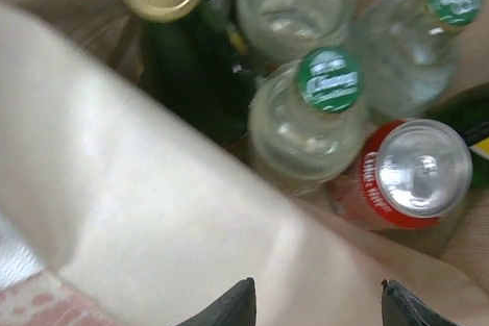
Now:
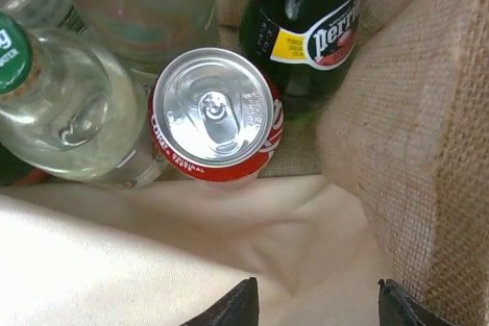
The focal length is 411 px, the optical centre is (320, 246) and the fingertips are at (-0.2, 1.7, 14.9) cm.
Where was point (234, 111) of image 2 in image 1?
[436, 177]
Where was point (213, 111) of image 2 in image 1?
[421, 170]
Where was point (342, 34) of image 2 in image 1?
out of view
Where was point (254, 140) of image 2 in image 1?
[439, 205]
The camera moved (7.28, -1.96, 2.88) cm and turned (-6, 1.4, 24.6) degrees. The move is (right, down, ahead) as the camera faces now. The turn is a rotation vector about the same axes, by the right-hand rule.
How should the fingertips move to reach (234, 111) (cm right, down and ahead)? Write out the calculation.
Match in image 1: (436, 177)
Lens distortion: small
With the camera's turn undone = (436, 177) rotated by (6, -1.4, -24.6) degrees = (379, 92)
Disparity in x = 379 - 234 = 145 px
Pixels from centre = 379 - 320 = 59 px
Depth = (focal length * move right - pixels from centre * move ahead) / disparity = (411 * 7.28 - 59 * 2.88) / 145 = (2992.08 - 169.92) / 145 = 2822.16 / 145 = 19.5 cm
Right of the camera = (x - centre x) * depth / focal length = (234 - 320) * 19.5 / 411 = -4.1 cm
Down from the camera = (y - centre y) * depth / focal length = (111 - 246) * 19.5 / 411 = -6.4 cm
Offset = (right, down, depth) - fingertips = (-4.1, -6.4, 19.5) - (-0.2, 1.7, 14.9) = (-3.9, -8.1, 4.6) cm
Would closing now pinch that exact spot? no
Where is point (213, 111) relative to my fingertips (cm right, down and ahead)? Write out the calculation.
Match in image 1: (421, 170)
Lens distortion: small
With the camera's turn undone = (421, 170) rotated by (6, -1.4, -24.6) degrees = (363, 92)
Disparity in x = 363 - 213 = 150 px
Pixels from centre = 363 - 320 = 43 px
Depth = (focal length * move right - pixels from centre * move ahead) / disparity = (411 * 7.28 - 43 * 2.88) / 150 = (2992.08 - 123.84) / 150 = 2868.24 / 150 = 19.1 cm
Right of the camera = (x - centre x) * depth / focal length = (213 - 320) * 19.1 / 411 = -5.0 cm
Down from the camera = (y - centre y) * depth / focal length = (111 - 246) * 19.1 / 411 = -6.3 cm
Offset = (right, down, depth) - fingertips = (-5.0, -6.3, 19.1) - (-0.2, 1.7, 14.9) = (-4.8, -8.0, 4.2) cm
Would closing now pinch that exact spot? no
